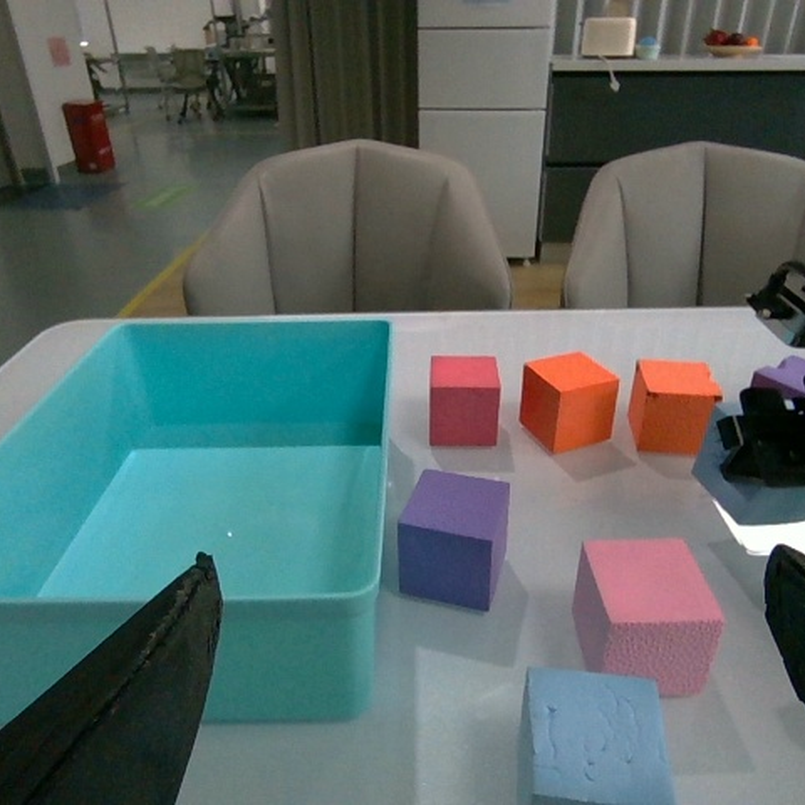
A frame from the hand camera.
**Question:** How far does the held block at pixel x=765, y=492 sit from the gripper fingertips?
[1] 358 millimeters
[2] 233 millimeters
**Answer:** [1]

